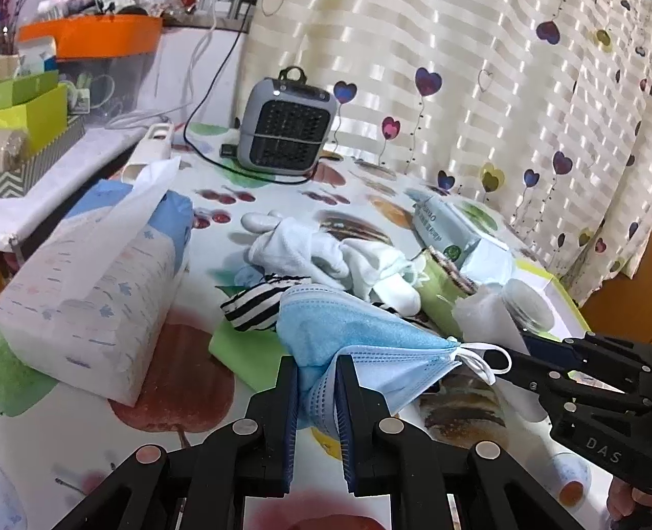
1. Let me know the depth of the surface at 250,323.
7.4in from the camera.
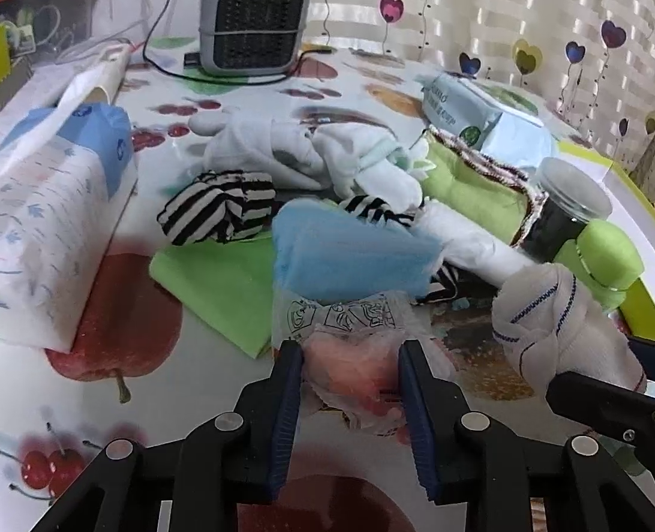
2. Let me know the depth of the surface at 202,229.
6.9in from the camera.
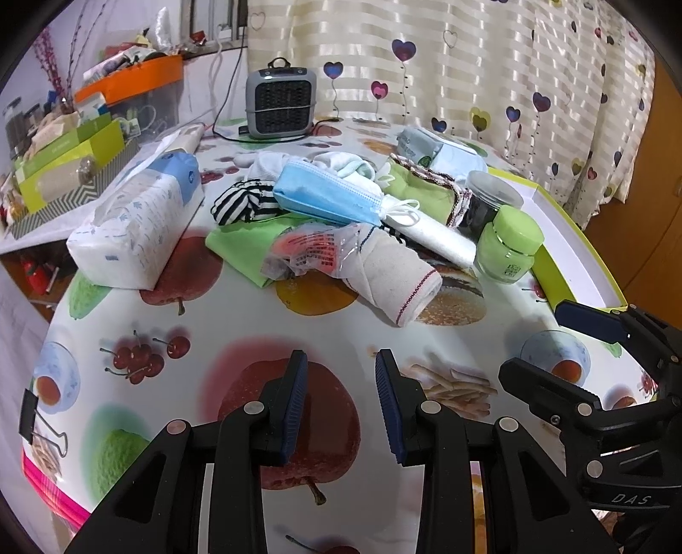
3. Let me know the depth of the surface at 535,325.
7.6in from the camera.
